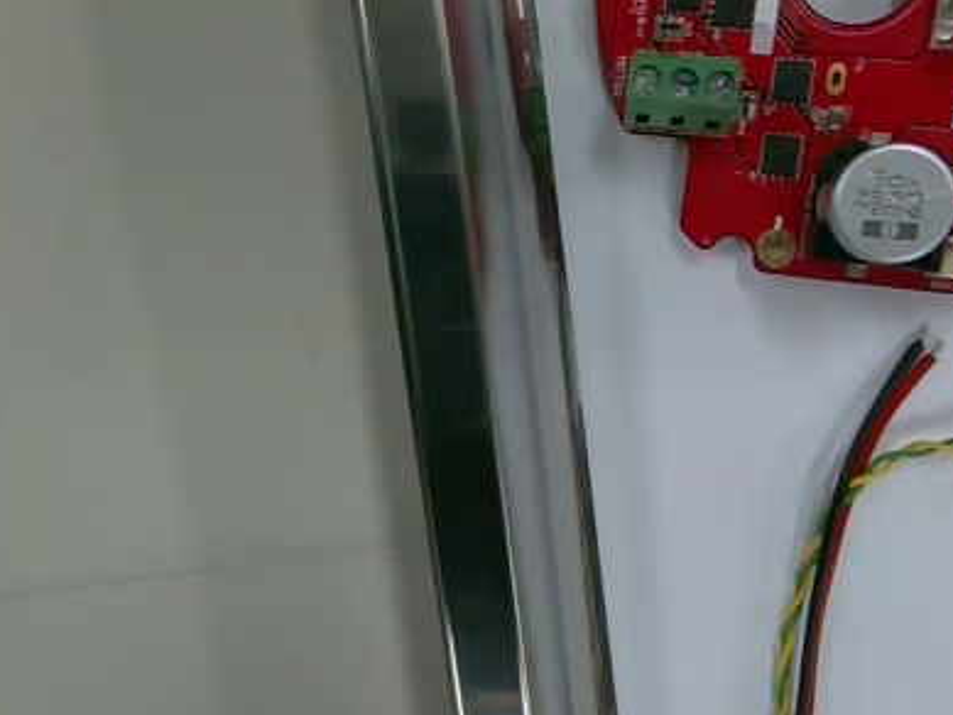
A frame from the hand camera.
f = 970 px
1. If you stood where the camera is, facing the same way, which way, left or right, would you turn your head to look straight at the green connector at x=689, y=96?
right
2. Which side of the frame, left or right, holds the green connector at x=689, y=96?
right
